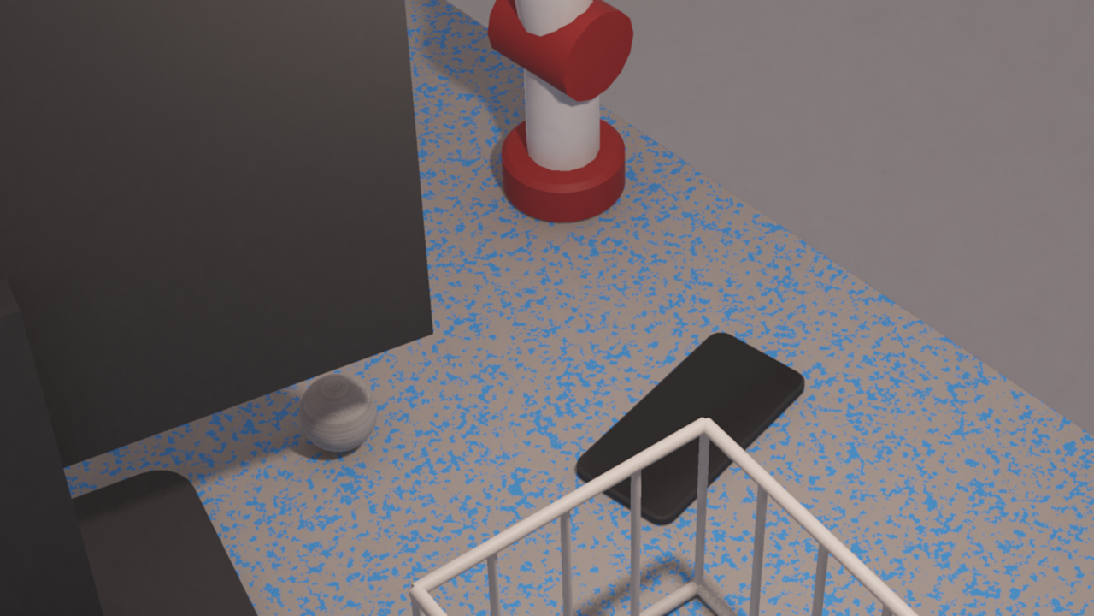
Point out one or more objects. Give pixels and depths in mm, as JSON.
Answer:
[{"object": "phone", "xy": [685, 396], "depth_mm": 1397}]

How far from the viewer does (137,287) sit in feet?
3.742

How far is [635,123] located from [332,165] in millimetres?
1599

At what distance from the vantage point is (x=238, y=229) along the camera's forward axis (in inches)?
45.15

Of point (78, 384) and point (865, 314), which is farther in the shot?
point (865, 314)

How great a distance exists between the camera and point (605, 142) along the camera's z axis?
1.530m

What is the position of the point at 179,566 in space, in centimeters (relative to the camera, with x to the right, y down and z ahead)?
(-21.7, 15.3, 130.8)

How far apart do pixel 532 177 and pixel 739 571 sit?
33.7 centimetres

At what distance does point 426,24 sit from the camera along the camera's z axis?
168.4 centimetres

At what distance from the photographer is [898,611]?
43.35 inches

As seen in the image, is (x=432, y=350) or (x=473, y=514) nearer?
(x=473, y=514)

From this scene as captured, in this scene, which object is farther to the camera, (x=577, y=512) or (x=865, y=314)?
(x=865, y=314)

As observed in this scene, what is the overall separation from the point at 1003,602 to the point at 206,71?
56.0 centimetres

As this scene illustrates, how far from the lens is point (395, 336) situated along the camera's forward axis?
1.253 m

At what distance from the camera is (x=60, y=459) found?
3.797 feet

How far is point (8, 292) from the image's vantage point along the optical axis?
1.089 meters

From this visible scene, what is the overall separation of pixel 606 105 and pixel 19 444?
168.0cm

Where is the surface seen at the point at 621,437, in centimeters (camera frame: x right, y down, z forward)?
(4.6, 8.0, 137.4)
